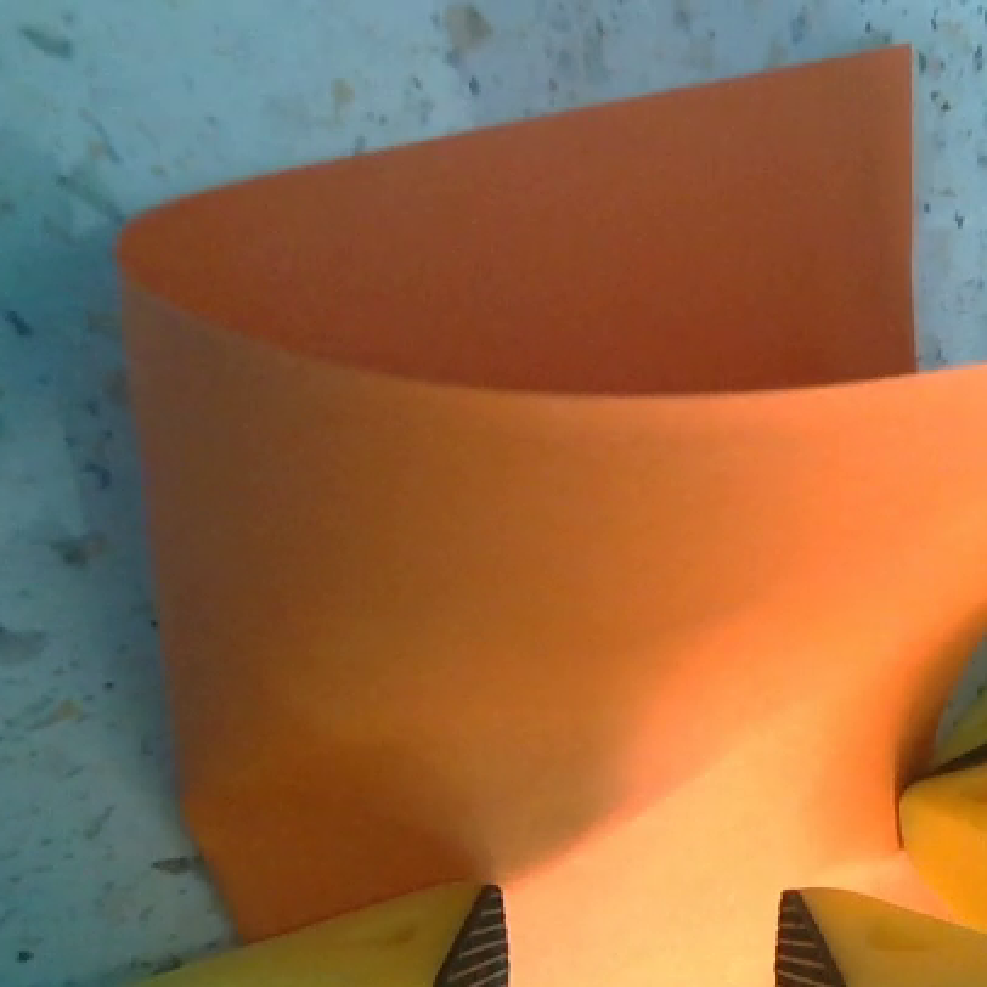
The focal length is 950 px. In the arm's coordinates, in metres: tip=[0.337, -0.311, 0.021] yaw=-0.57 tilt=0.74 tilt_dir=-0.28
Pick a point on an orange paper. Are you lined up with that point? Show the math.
Orange paper: at (587, 553)
Going straight down, the gripper lands at: (585, 890)
Offset right in the picture ≈ -0.003 m
Offset up in the picture ≈ 0.038 m
Picture right, in the arm's axes = (cos(yaw), sin(yaw)) = (cos(-0.57), sin(-0.57)) = (0.842, -0.540)
Picture up, in the arm's axes = (-sin(yaw), cos(yaw)) = (0.540, 0.842)
Move = offset right · picture right + offset up · picture up = -0.003 · (0.842, -0.540) + 0.038 · (0.540, 0.842) = (0.018, 0.034) m
Target = tip + move = (0.337, -0.311) + (0.018, 0.034) = (0.355, -0.277) m
Length of the move = √(0.018² + 0.034²) = 0.038 m
Lined up (within 0.02 m)? 0.038 ≥ 0.02, so no
